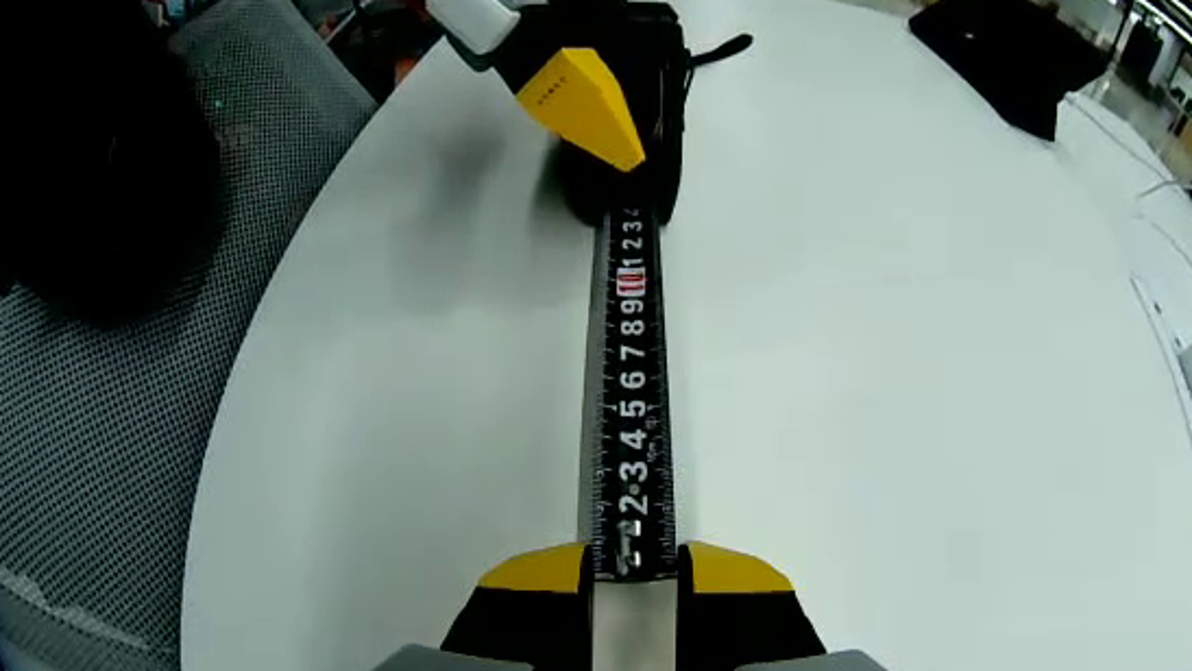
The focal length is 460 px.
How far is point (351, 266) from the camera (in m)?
0.196
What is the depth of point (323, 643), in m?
0.103
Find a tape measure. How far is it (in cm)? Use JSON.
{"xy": [628, 417], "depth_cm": 12.9}
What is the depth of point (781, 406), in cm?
15.7
